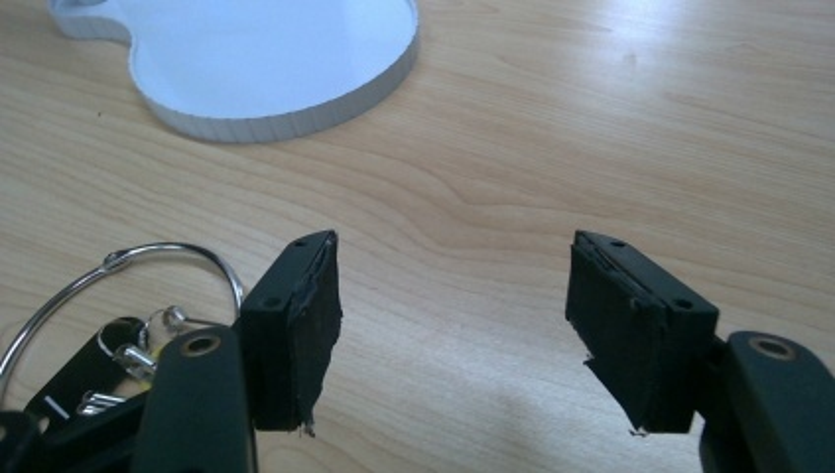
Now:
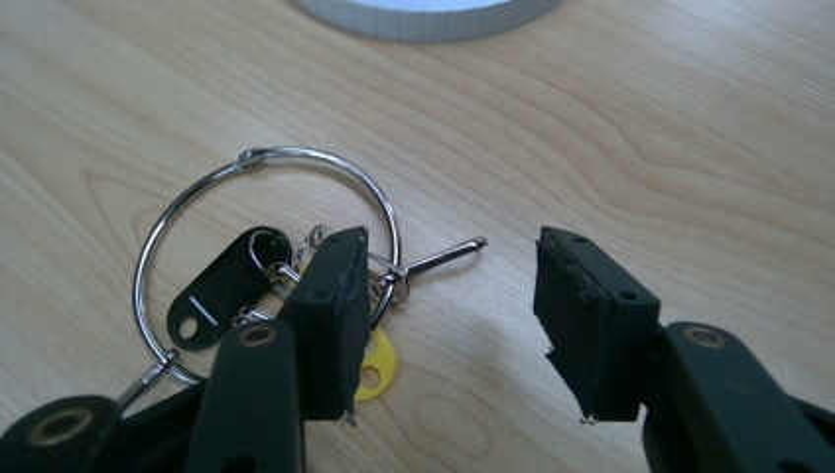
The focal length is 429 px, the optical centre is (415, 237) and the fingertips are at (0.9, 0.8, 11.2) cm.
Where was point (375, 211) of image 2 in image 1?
[230, 287]
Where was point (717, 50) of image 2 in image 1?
[523, 107]
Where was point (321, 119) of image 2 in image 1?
[186, 216]
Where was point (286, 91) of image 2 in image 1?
[156, 199]
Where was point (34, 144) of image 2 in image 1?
out of view
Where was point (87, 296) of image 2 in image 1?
out of view
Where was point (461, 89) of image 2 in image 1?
[309, 172]
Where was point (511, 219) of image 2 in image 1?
[351, 273]
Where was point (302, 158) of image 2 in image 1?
[165, 252]
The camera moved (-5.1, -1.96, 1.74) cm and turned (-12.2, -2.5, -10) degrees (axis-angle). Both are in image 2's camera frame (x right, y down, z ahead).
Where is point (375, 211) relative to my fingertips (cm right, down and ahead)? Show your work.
Same point in image 1: (230, 287)
Lens distortion: small
With the camera's turn undone = (230, 287) rotated by (12.2, 2.5, 10) degrees = (253, 165)
Parallax in x = 253 − 375 = -122 px
Pixels from centre = 253 − 415 = -162 px
Depth = (focal length × move right − pixels from centre × move ahead) / parallax = (429 × (-5.1) − (-162) × 1.74) / (-122) = (-2187.9 − (-281.88)) / (-122) = -1906.02 / (-122) = 15.6 cm
Right of the camera = (x − centre x) × depth / focal length = (375 − 415) × 15.6 / 429 = -1.5 cm
Down from the camera = (y − centre y) × depth / focal length = (211 − 237) × 15.6 / 429 = -0.9 cm
From the fingertips = (right, down, depth) − fingertips = (-1.5, -0.9, 15.6) − (0.9, 0.8, 11.2) = (-2.4, -1.7, 4.4) cm
Between the fingers? no
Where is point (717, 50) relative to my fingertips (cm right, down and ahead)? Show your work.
Same point in image 1: (523, 107)
Lens distortion: small
With the camera's turn undone = (523, 107) rotated by (12.2, 2.5, 10) degrees = (586, 22)
Parallax in x = 586 − 717 = -131 px
Pixels from centre = 586 − 415 = 171 px
Depth = (focal length × move right − pixels from centre × move ahead) / parallax = (429 × (-5.1) − 171 × 1.74) / (-131) = (-2187.9 − 297.54) / (-131) = -2485.44 / (-131) = 19.0 cm
Right of the camera ≈ 13.6 cm
Down from the camera ≈ -8.4 cm
From the fingertips = (right, down, depth) − fingertips = (13.6, -8.4, 19.0) − (0.9, 0.8, 11.2) = (12.7, -9.2, 7.8) cm
Between the fingers? no
